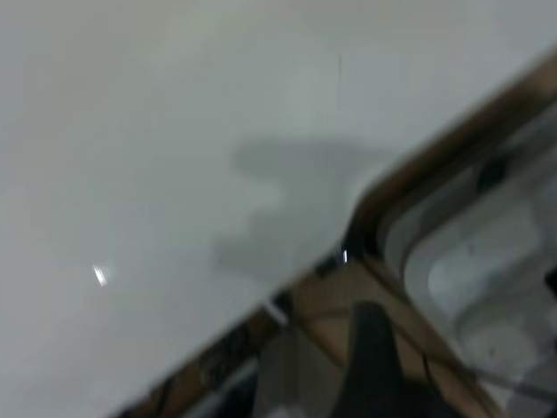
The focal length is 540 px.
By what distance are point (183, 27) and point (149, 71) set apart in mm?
40

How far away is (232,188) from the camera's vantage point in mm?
415

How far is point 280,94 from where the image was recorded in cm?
40.7

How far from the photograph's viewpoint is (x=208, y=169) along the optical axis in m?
0.413

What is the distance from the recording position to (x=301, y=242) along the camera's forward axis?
1.387 ft

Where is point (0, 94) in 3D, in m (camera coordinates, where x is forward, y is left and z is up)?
(0.405, 0.203, 0.084)

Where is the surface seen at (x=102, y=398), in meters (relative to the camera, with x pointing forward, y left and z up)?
(0.437, 0.140, -0.152)

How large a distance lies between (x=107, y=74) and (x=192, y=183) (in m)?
0.099

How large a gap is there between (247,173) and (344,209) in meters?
0.080

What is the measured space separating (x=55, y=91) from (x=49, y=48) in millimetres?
31

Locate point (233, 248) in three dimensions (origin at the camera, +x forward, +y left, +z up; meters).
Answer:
(0.422, 0.035, -0.031)

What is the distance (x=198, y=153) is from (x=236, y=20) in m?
0.101

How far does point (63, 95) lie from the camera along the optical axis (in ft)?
1.330

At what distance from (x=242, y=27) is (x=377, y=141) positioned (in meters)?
0.130

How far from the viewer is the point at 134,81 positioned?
405 mm

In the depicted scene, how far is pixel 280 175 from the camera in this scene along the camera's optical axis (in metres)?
0.415

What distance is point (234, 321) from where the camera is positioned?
43.2cm

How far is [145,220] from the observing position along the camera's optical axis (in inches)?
16.42
